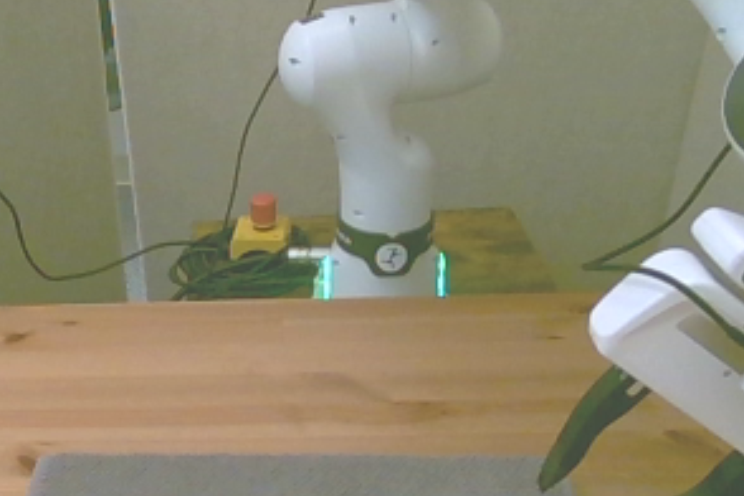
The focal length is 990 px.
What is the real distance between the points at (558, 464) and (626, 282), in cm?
12.5
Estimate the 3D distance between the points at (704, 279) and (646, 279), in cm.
3.3
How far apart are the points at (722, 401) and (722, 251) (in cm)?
10.2
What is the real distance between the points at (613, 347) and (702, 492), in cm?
13.6
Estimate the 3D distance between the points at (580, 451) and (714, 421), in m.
0.080
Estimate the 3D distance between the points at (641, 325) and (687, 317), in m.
0.027
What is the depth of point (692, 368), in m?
0.592
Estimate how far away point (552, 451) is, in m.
0.655
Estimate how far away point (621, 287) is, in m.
0.596
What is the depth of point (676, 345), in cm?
58.5
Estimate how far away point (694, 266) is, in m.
0.563
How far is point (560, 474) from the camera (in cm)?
64.4
